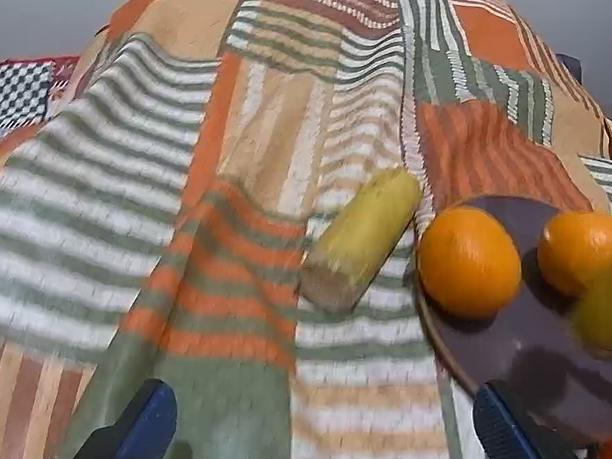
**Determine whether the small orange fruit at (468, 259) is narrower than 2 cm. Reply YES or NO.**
NO

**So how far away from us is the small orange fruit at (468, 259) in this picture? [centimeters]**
It's roughly 20.6 cm from the lens.

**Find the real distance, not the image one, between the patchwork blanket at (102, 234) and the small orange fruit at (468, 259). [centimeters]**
~20.5 cm

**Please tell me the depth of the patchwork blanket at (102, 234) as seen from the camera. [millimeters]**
About 222 mm.

